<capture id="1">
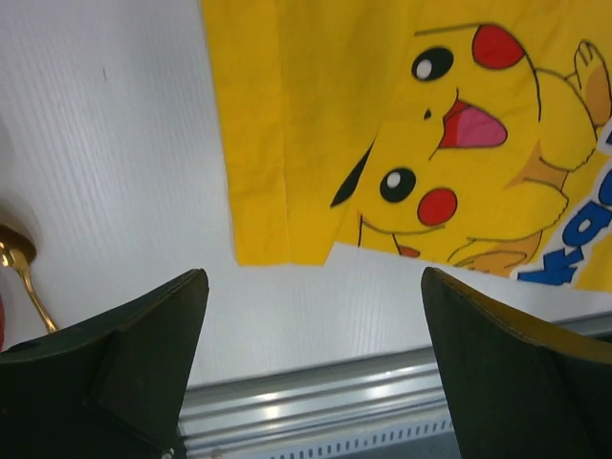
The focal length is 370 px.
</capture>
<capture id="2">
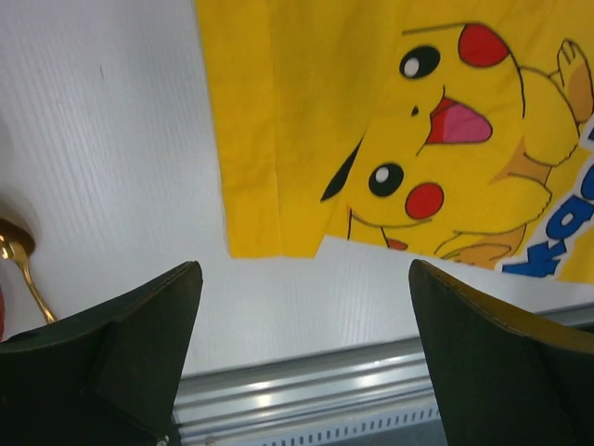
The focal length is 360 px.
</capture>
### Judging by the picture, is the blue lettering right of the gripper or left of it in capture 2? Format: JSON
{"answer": "right"}

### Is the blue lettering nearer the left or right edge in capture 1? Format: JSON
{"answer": "right"}

